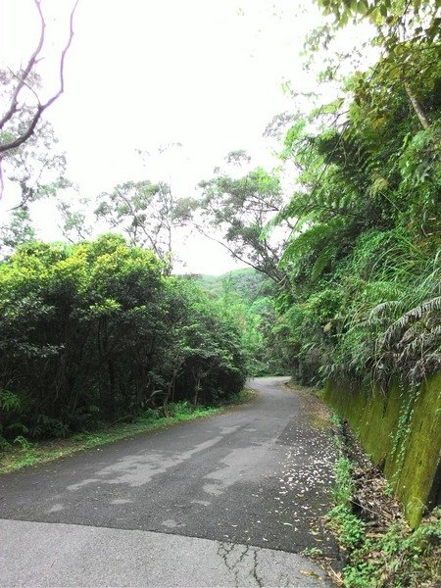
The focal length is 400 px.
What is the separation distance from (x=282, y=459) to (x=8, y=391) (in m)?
5.43

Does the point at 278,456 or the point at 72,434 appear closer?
the point at 278,456

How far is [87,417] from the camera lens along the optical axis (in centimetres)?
991

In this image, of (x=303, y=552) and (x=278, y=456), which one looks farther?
(x=278, y=456)

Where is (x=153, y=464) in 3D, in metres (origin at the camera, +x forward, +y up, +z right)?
(6.54, -2.79, -1.10)

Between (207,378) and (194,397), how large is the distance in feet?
4.80

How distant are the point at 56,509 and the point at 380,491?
369 centimetres

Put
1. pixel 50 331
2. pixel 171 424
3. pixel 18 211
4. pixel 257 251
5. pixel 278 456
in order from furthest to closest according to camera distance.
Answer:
pixel 257 251 > pixel 18 211 > pixel 171 424 > pixel 50 331 > pixel 278 456

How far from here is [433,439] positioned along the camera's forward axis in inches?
136

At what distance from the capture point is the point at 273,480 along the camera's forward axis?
5445 mm

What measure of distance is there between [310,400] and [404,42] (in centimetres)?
1820

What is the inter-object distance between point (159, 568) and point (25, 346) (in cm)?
555

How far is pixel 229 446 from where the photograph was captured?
8.04m

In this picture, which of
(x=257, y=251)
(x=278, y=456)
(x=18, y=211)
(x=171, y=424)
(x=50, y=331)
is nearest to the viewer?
(x=278, y=456)

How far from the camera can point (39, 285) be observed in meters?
8.00

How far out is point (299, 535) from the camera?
12.2 ft

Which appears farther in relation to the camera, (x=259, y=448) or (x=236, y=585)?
(x=259, y=448)

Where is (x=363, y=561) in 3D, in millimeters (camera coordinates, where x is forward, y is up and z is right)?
(3170, -2121, 1132)

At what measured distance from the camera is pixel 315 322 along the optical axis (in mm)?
10602

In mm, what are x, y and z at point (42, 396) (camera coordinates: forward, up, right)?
(8797, -2257, -3920)

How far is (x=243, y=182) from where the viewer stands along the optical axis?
2298cm

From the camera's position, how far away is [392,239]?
21.2ft

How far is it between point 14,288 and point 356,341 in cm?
634
